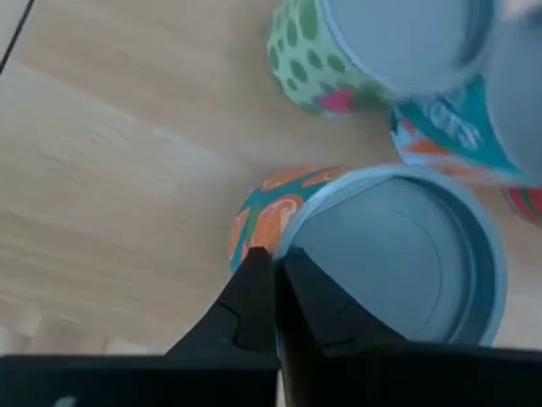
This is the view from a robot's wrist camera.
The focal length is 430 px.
<question>What depth does the camera see the spot at pixel column 211, row 112 at?</question>
<answer>From the viewpoint of this photo, the spot at pixel column 211, row 112 is 172 millimeters away.</answer>
<question>What depth does the camera see the green spotted can at column 377, row 20 at?</question>
<answer>From the viewpoint of this photo, the green spotted can at column 377, row 20 is 135 millimeters away.</answer>
<question>What depth does the camera see the spot at pixel column 93, row 347 at?</question>
<answer>From the viewpoint of this photo, the spot at pixel column 93, row 347 is 161 millimeters away.</answer>
<question>What depth does the camera see the spot at pixel column 87, row 359 at?</question>
<answer>From the viewpoint of this photo, the spot at pixel column 87, row 359 is 34 millimeters away.</answer>
